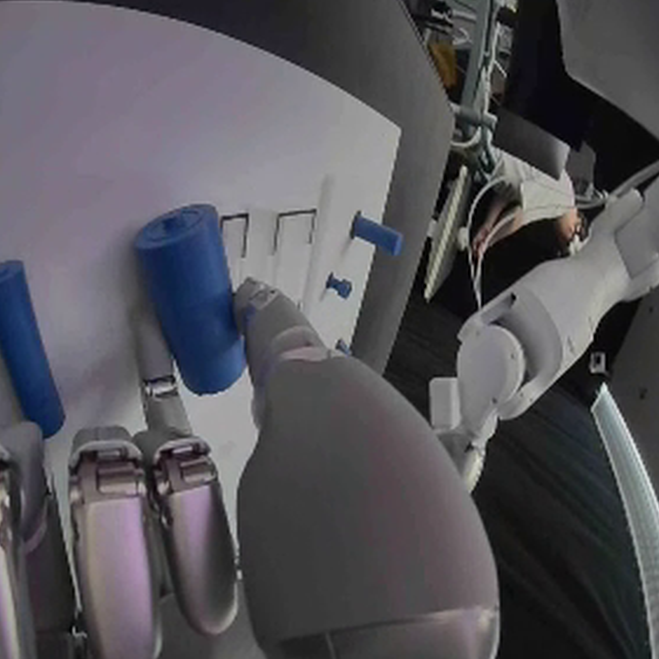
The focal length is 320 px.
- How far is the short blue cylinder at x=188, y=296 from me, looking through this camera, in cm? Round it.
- It's roughly 11 centimeters from the lens.
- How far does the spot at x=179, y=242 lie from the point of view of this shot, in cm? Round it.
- Roughly 10 centimeters.
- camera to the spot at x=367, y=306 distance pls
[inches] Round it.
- Somewhere near 18 inches.
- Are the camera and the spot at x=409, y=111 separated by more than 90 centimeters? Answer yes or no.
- no
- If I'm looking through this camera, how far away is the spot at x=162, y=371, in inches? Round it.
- About 5 inches from the camera.
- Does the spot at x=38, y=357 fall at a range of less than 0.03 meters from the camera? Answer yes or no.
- no
